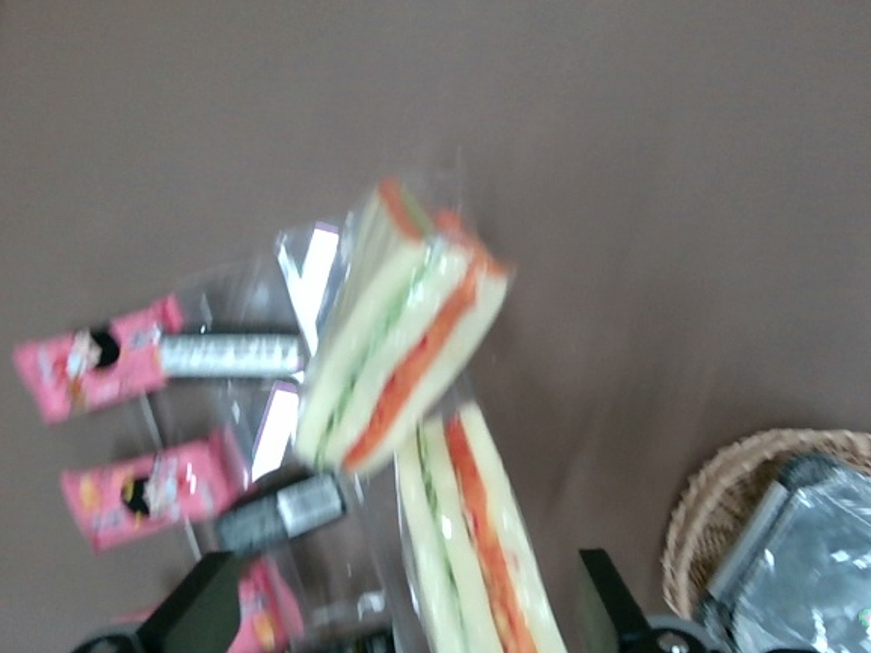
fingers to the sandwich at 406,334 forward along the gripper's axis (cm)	8
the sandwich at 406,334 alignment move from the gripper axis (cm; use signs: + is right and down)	(-1, -5)
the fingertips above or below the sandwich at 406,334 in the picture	below
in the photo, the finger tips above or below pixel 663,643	above
